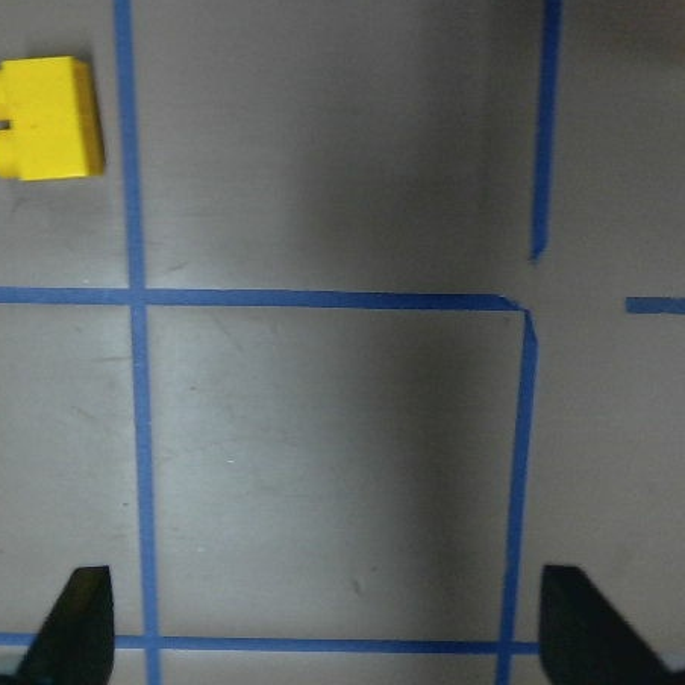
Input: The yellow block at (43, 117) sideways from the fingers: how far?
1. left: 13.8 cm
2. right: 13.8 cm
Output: 1.
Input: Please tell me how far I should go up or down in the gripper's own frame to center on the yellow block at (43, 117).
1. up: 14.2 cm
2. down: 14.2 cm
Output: 1.
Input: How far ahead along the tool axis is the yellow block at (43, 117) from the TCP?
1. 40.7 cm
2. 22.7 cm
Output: 2.
